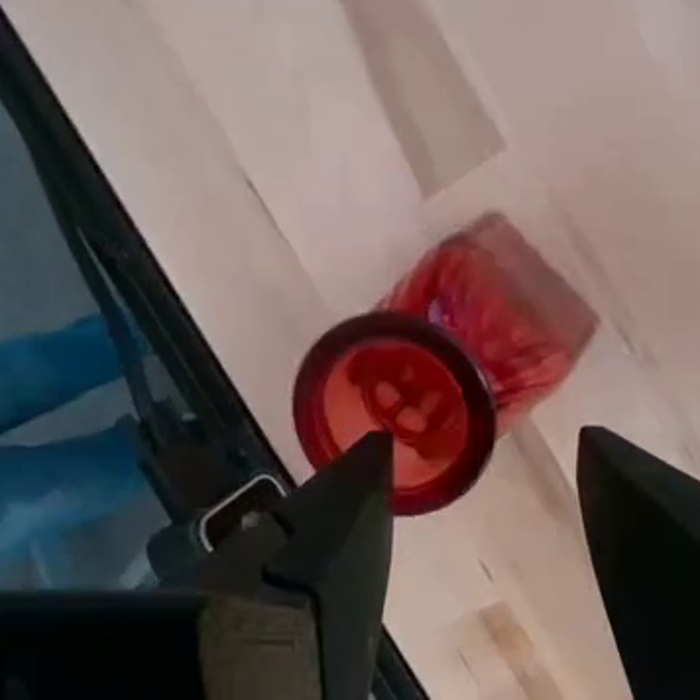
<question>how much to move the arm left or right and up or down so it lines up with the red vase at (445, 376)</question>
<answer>0.7 cm to the left, then 1.2 cm up.</answer>
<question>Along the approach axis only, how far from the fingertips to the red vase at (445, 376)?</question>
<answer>0.6 cm.</answer>
